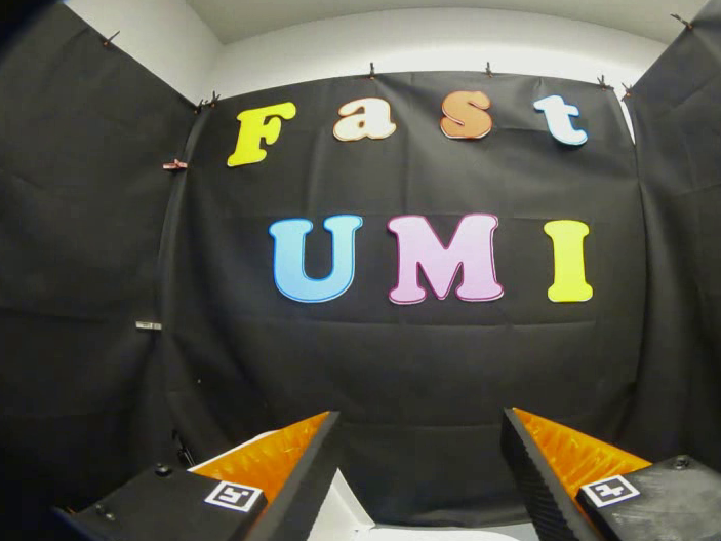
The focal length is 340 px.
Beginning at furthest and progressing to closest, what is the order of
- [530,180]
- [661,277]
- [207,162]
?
[207,162] > [530,180] > [661,277]

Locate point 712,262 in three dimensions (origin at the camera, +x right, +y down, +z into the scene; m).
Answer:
(1.008, -0.032, 0.571)

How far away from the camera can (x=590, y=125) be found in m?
1.048

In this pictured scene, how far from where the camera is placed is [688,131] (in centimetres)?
65.1

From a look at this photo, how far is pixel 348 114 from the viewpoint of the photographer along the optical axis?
4.499 ft

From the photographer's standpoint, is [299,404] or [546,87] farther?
[546,87]

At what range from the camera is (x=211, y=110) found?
1.687m

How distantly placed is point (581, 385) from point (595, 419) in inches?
6.58

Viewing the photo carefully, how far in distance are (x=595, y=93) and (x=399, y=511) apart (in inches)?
87.29

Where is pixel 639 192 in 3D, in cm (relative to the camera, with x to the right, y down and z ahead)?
(102.3, -35.0, 90.7)

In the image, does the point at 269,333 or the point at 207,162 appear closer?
the point at 269,333

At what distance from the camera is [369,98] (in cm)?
138.0

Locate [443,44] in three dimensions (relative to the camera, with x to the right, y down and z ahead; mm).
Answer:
(391, -1492, 1470)

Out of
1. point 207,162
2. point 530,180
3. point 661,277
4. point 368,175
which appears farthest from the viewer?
point 207,162

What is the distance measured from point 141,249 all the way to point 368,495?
4.555ft

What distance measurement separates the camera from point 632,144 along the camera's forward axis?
95.8cm

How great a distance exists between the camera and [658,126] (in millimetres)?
810

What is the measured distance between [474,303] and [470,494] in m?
0.765

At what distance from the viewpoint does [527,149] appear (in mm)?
1097

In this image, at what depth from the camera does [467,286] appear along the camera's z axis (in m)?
0.997

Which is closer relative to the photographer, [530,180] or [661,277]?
[661,277]

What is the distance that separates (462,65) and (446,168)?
2.771ft

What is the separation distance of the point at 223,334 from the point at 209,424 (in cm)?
43.7
